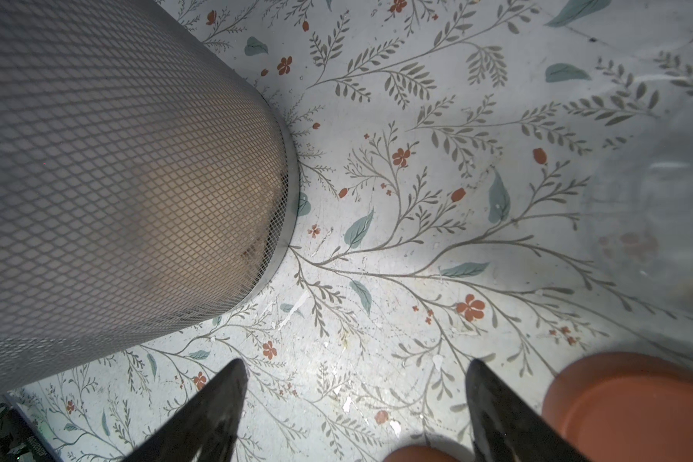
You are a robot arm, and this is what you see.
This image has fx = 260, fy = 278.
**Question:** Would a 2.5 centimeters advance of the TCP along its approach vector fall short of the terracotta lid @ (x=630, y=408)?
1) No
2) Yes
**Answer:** 1) No

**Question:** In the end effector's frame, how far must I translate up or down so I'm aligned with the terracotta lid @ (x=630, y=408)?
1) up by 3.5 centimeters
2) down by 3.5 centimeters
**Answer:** 2) down by 3.5 centimeters

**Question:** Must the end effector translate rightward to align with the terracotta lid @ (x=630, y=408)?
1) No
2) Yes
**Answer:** 2) Yes

